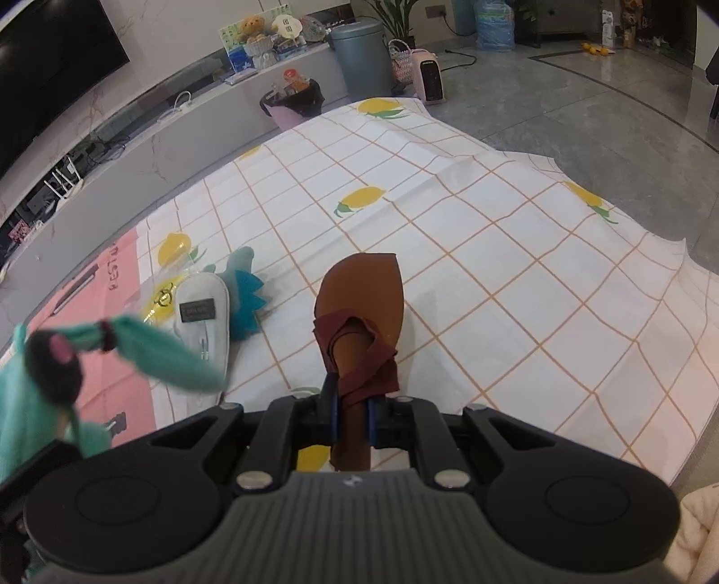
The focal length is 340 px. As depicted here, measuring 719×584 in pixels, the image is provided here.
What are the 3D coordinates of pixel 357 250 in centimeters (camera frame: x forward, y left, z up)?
(26.2, -0.3, 4.0)

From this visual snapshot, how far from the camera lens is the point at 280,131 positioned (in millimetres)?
1369

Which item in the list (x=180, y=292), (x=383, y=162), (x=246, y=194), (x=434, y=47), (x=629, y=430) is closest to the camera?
(x=629, y=430)

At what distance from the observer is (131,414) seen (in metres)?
0.225

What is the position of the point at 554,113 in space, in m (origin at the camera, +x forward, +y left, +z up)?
(1.026, -0.807, 0.761)

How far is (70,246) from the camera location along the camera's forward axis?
1.201m

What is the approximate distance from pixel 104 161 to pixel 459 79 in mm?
1788

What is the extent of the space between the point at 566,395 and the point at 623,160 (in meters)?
1.158

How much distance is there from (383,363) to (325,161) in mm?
297

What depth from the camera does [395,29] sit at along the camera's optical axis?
1.325m

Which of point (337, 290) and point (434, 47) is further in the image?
point (434, 47)

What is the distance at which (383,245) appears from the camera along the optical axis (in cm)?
25.7

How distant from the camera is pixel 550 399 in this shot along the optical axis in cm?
16.2

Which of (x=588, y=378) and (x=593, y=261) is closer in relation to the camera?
(x=588, y=378)

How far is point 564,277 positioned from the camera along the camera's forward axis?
0.660 feet

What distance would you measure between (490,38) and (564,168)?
4.928 feet

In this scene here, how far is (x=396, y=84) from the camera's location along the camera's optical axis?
4.393 feet

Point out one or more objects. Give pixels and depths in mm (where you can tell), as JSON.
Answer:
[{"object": "brown shoe", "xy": [359, 306]}, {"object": "lemon cloth", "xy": [450, 233], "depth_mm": 247}]
